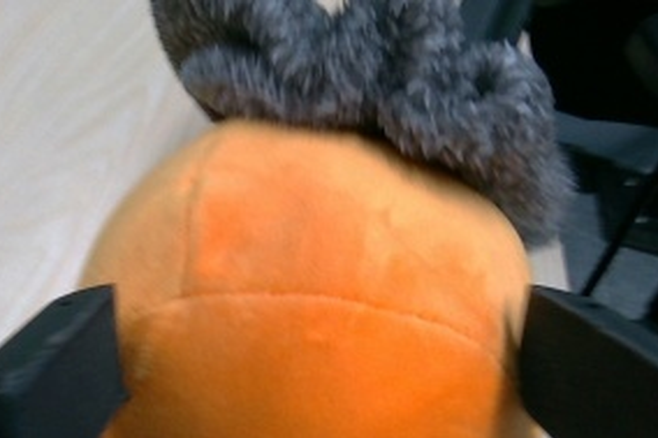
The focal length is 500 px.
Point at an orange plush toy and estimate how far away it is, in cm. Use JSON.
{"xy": [309, 253], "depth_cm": 8.6}
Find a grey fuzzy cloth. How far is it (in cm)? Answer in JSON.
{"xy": [374, 70], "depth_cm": 11.2}
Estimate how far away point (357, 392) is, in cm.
8.3
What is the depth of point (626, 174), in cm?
136.3
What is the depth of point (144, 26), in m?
0.327
